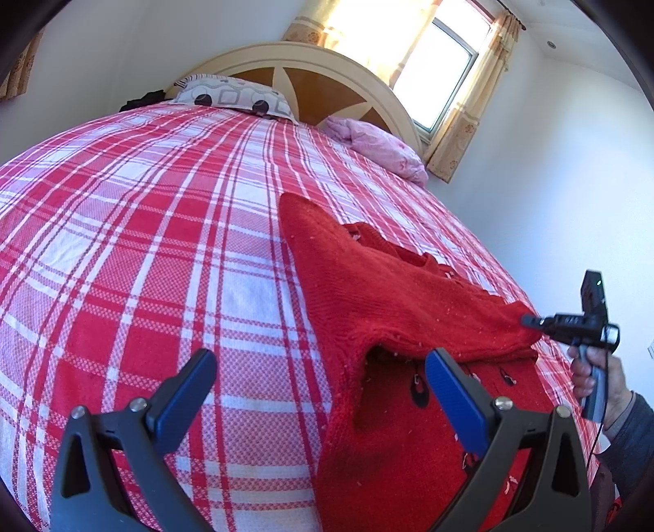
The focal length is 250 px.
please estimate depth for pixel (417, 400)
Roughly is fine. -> Approx. 16 centimeters.
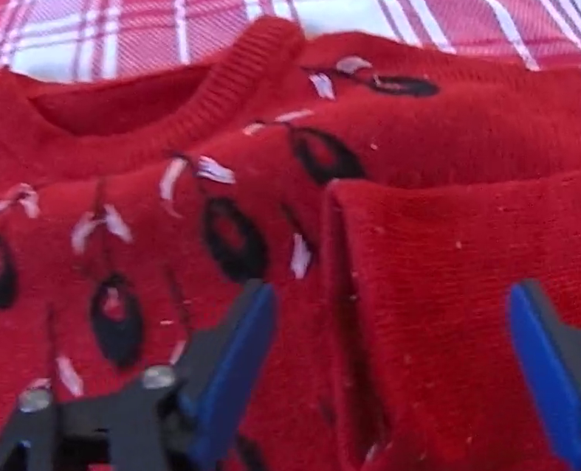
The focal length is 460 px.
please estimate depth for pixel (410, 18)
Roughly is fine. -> Approx. 20 centimeters.
